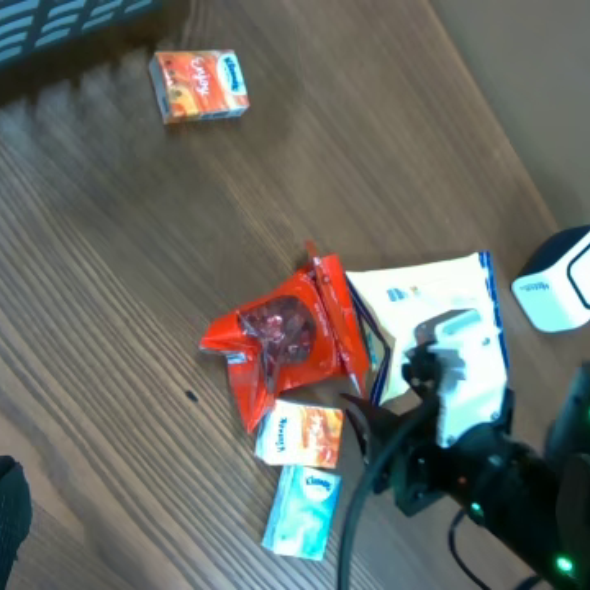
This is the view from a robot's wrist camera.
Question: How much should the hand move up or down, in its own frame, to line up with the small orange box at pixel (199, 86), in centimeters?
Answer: Shift 3.6cm up.

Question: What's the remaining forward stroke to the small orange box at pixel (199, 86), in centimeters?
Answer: 39.6cm from the fingertips.

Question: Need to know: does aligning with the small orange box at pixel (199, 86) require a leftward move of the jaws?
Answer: Yes.

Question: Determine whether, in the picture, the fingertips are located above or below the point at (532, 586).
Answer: The fingertips appear above the point at (532, 586) in the picture.

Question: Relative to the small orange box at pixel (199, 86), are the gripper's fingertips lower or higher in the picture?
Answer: The gripper's fingertips are lower in the picture.

